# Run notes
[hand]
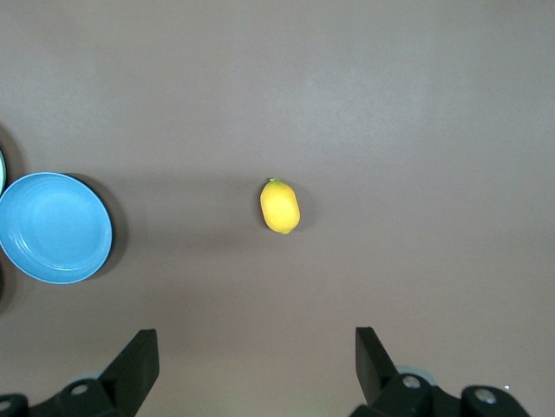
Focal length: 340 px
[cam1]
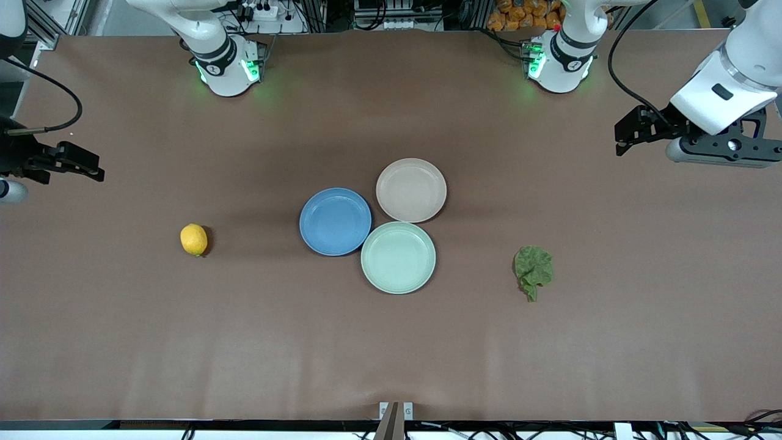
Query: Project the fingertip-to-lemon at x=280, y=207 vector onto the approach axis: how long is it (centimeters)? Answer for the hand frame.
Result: roughly 37.2 centimetres
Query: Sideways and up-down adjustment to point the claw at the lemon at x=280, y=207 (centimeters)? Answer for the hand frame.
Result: right 1.6 centimetres, then up 2.1 centimetres
